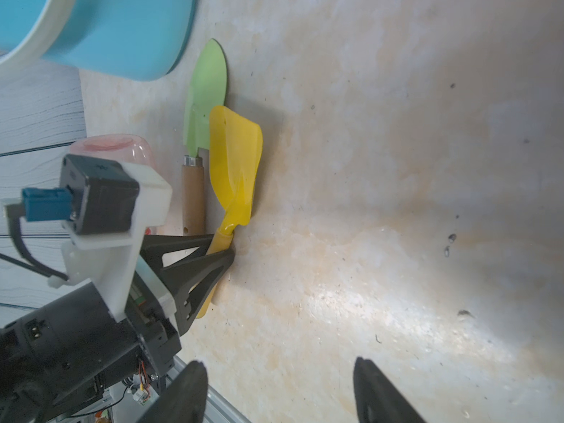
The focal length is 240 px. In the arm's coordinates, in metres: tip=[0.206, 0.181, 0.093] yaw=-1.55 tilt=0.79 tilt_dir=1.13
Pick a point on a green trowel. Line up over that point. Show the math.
Green trowel: pixel (210, 76)
Where the gripper would land: (367, 297)
Gap right in the picture ≈ -0.154 m
Gap up in the picture ≈ 0.159 m
Picture right, in the arm's axes = (cos(yaw), sin(yaw)) = (cos(-1.55), sin(-1.55)) = (0.021, -1.000)
Picture up, in the arm's axes = (-sin(yaw), cos(yaw)) = (1.000, 0.021)
Move = gap right * picture right + gap up * picture up = -0.154 * (0.021, -1.000) + 0.159 * (1.000, 0.021) = (0.156, 0.157) m
New position = tip + move = (0.206, 0.181) + (0.156, 0.157) = (0.362, 0.338) m
Length of the move = sqrt(0.156^2 + 0.157^2) = 0.221 m
Lined up to begin with (within 0.02 m)? 0.221 >= 0.02, so no
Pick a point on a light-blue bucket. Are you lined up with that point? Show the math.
Light-blue bucket: pixel (118, 35)
Where the gripper would land: (367, 297)
Gap right in the picture ≈ -0.193 m
Gap up in the picture ≈ 0.181 m
Picture right, in the arm's axes = (cos(yaw), sin(yaw)) = (cos(-1.55), sin(-1.55)) = (0.021, -1.000)
Picture up, in the arm's axes = (-sin(yaw), cos(yaw)) = (1.000, 0.021)
Move = gap right * picture right + gap up * picture up = -0.193 * (0.021, -1.000) + 0.181 * (1.000, 0.021) = (0.177, 0.197) m
New position = tip + move = (0.206, 0.181) + (0.177, 0.197) = (0.383, 0.378) m
Length of the move = sqrt(0.177^2 + 0.197^2) = 0.265 m
Lined up (within 0.02 m)? 0.265 >= 0.02, so no
